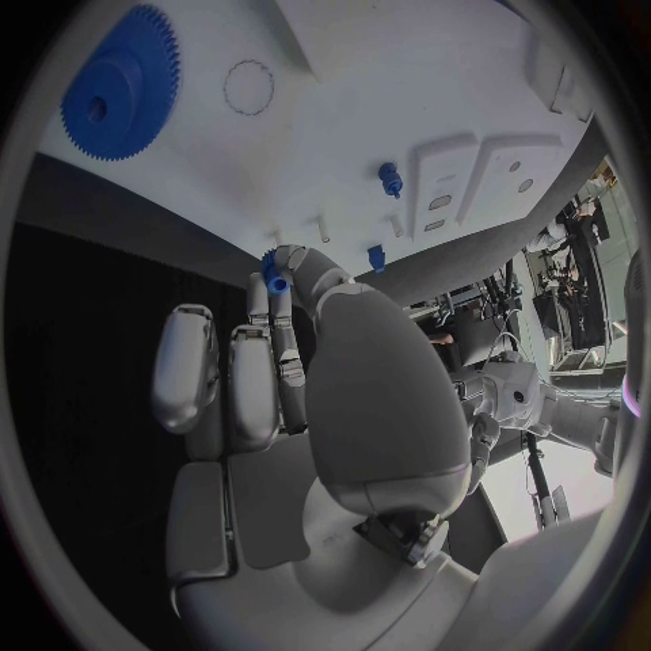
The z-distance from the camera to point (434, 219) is 15.8 centimetres.
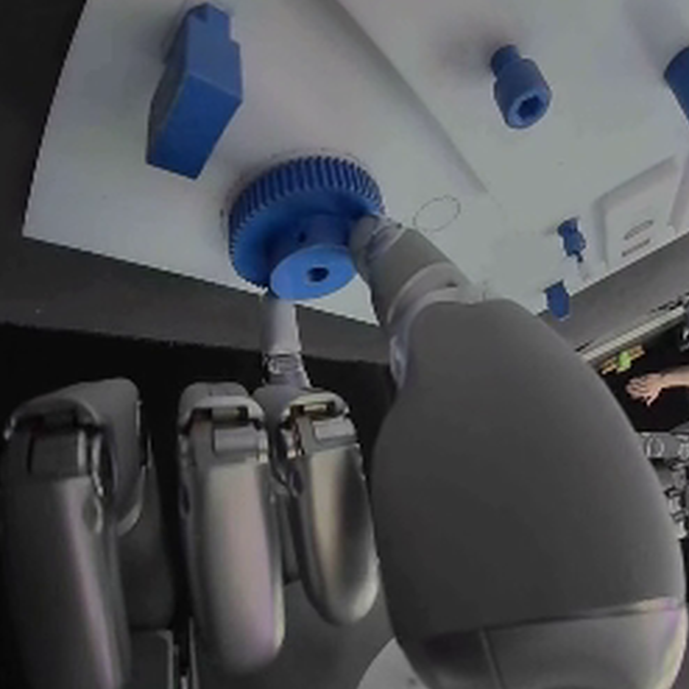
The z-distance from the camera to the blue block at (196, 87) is 5.9 centimetres.
